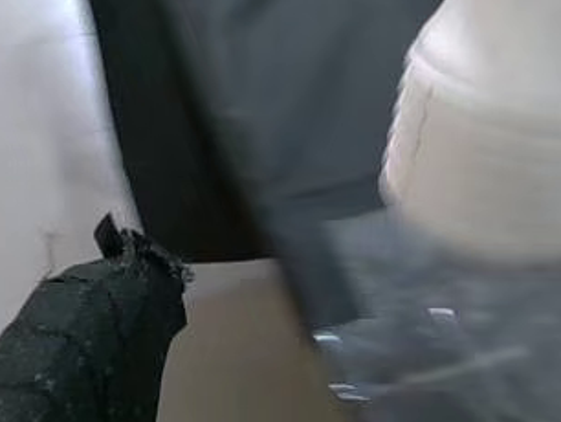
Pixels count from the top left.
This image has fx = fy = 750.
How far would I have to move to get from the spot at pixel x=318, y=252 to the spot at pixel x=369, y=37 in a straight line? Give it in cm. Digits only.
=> 15.6
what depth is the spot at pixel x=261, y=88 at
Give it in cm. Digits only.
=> 32.5
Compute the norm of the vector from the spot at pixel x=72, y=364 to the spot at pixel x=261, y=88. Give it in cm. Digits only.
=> 26.0
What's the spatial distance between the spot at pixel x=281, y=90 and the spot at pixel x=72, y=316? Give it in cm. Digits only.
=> 25.1
